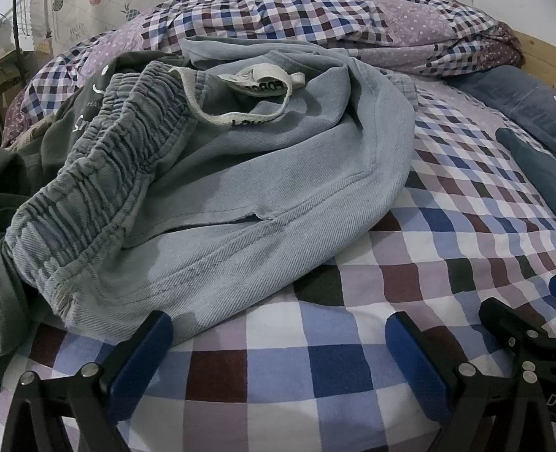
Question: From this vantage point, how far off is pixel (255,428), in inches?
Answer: About 3.0in.

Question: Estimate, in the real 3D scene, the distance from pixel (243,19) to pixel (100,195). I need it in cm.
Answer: About 62.8cm.

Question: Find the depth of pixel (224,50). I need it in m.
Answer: About 0.240m.

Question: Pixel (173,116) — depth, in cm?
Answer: About 16.3cm.

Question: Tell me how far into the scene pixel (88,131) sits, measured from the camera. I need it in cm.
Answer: About 13.9cm.

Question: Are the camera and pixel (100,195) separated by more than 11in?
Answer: No.

